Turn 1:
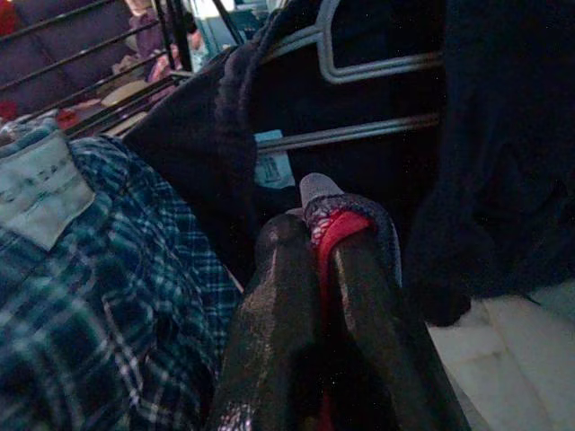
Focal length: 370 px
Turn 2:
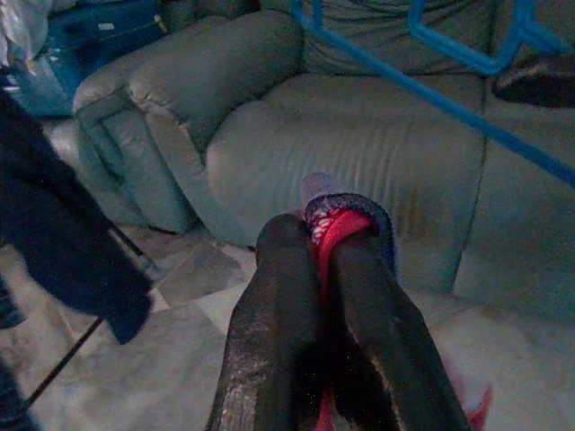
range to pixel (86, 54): 940 mm
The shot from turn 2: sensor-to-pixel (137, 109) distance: 801 mm
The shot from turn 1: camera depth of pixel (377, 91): 205 mm
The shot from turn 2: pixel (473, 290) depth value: 699 mm
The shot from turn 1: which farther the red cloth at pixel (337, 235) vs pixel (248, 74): pixel (248, 74)
